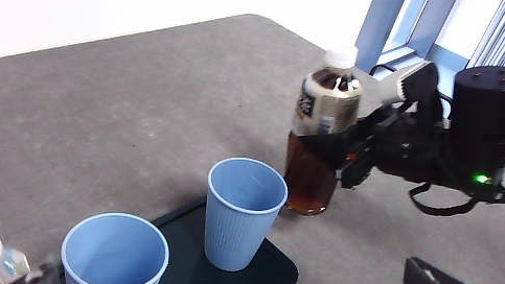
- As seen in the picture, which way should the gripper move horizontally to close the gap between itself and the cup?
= left
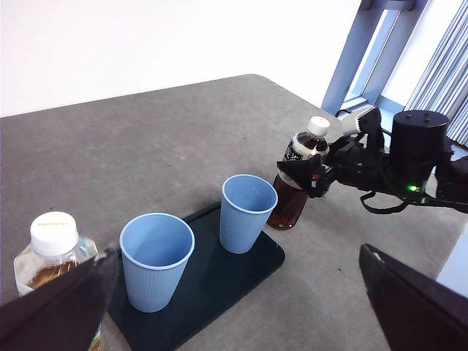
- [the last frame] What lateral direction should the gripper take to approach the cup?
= left
